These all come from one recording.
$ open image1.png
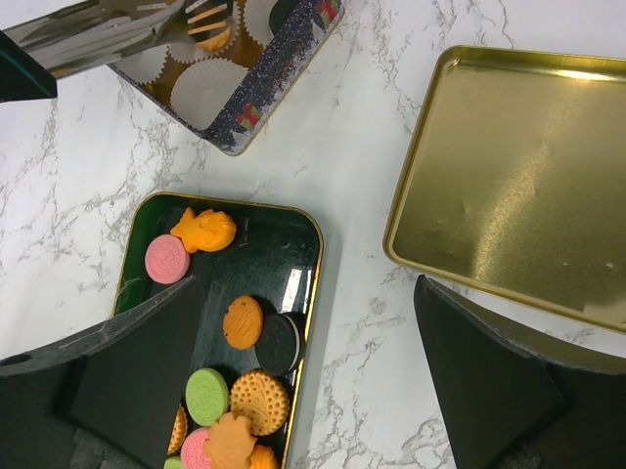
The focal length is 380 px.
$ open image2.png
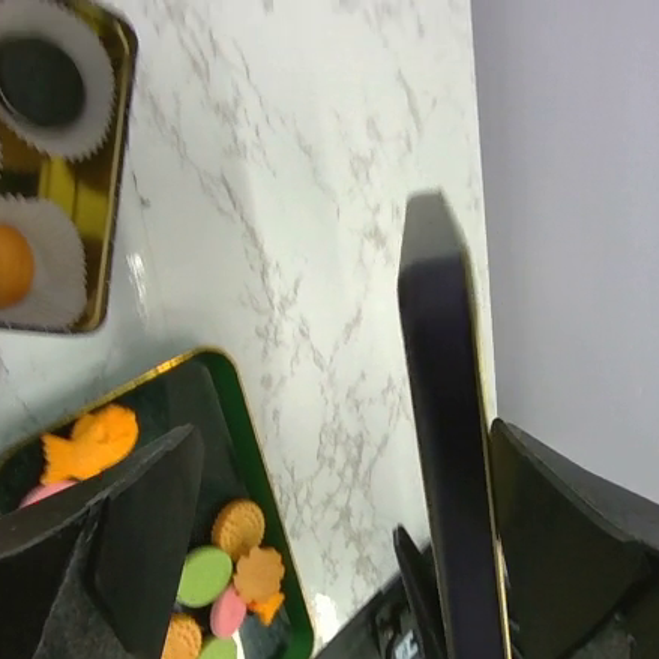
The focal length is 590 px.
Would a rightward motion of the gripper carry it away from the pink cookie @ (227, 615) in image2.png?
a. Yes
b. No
a
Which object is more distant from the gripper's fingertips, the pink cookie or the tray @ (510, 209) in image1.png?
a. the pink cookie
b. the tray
a
